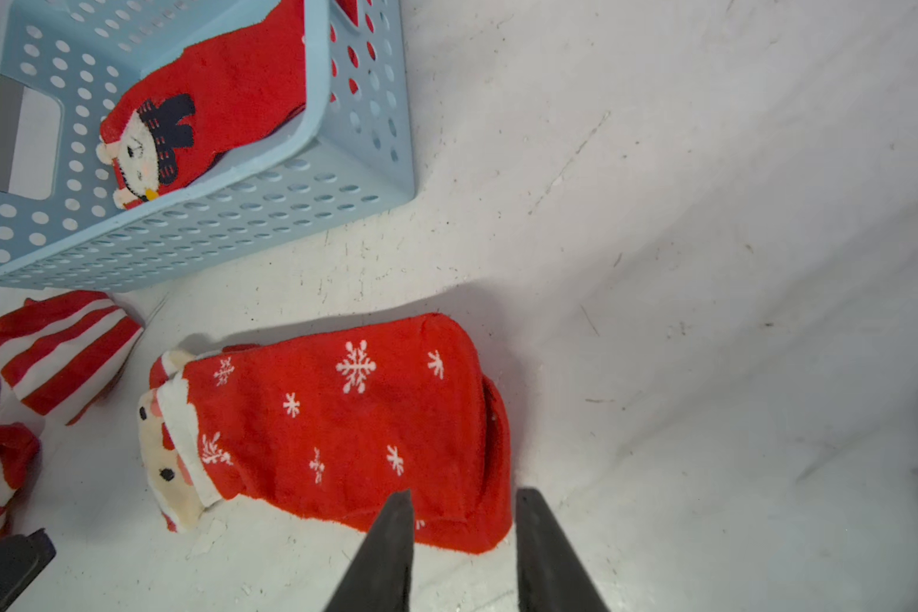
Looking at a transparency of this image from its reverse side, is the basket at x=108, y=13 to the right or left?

right

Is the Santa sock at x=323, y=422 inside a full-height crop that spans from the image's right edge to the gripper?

no

